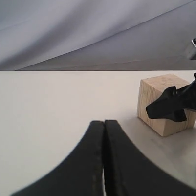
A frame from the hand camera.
deeper object, the wooden cube at (x=161, y=81) vs the surface at (x=43, y=14): surface at (x=43, y=14)
closest to lens, the surface at (x=83, y=77) or the surface at (x=176, y=166): surface at (x=176, y=166)
3D distance between the wooden cube at (x=161, y=81) and the surface at (x=119, y=38) (cm): 53
